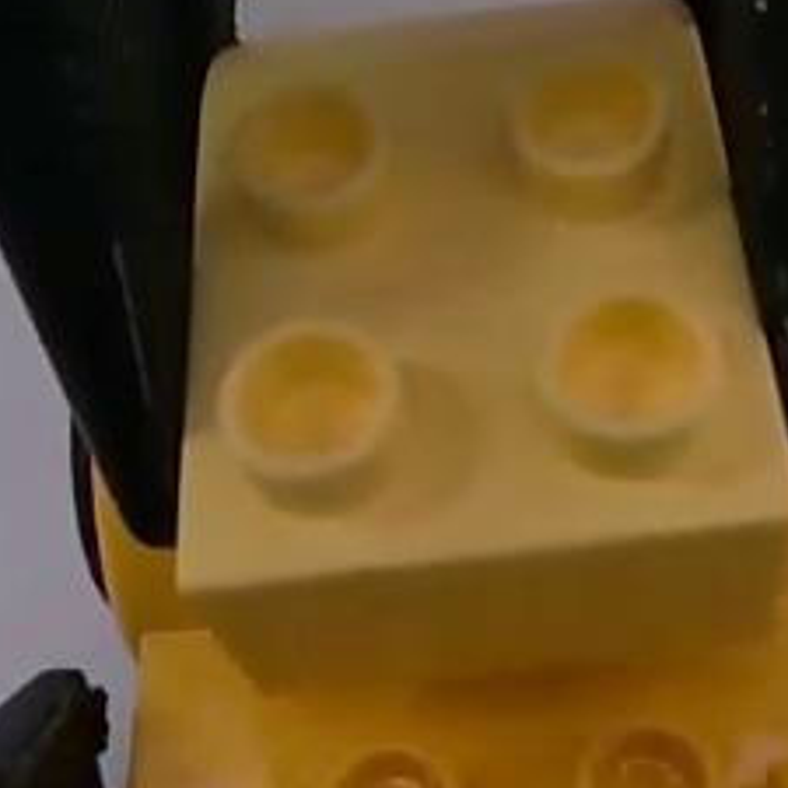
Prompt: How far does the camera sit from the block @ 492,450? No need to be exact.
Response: It's about 7 cm away.

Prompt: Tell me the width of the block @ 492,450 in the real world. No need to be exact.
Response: Around 3 cm, I'd say.

